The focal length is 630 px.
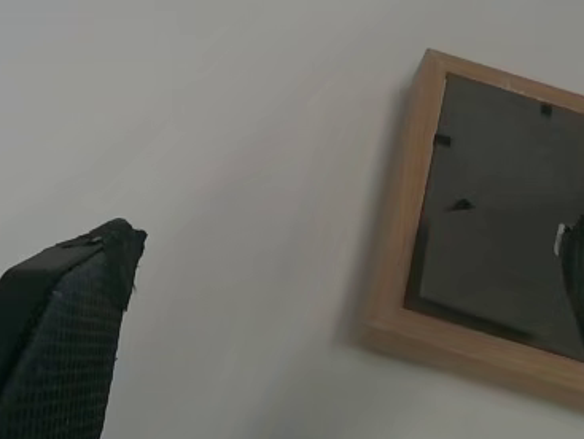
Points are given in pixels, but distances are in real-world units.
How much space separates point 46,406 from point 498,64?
0.820 feet

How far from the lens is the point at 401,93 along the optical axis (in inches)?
10.19

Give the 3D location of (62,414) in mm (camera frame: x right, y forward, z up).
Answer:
(-26, 73, -22)

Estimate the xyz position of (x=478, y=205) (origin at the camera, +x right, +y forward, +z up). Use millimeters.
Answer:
(61, 205, 5)

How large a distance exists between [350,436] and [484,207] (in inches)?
3.31

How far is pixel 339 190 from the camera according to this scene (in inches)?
9.24

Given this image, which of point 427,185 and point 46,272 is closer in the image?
point 46,272

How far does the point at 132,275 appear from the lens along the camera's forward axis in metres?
0.10

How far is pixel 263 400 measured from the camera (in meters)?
0.19

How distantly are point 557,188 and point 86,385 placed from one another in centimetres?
18.0

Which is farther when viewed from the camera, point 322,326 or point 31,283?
point 322,326

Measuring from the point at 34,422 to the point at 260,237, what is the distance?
157 mm

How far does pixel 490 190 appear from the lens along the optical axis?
20.9 centimetres

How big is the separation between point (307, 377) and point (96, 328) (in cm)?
12.2

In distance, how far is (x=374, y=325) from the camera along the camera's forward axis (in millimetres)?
182

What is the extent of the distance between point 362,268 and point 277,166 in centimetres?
5.0

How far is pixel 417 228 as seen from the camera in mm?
198

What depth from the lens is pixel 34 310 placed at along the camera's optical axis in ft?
0.23

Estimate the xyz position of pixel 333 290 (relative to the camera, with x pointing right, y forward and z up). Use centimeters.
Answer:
(1.4, 21.5, -2.4)

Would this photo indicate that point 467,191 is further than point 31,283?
Yes

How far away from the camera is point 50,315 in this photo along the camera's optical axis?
2.77 inches
